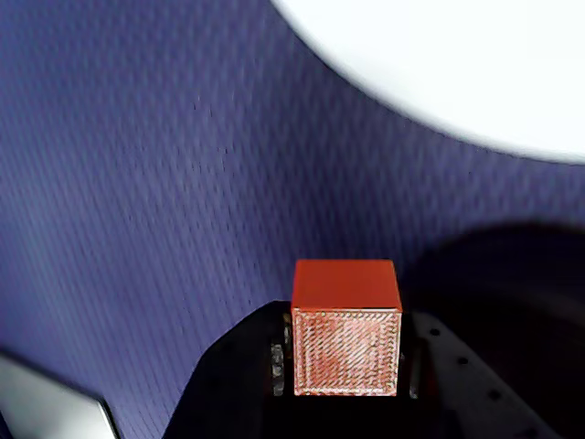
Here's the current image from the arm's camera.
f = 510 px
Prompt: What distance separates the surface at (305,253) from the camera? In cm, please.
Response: 19.9 centimeters

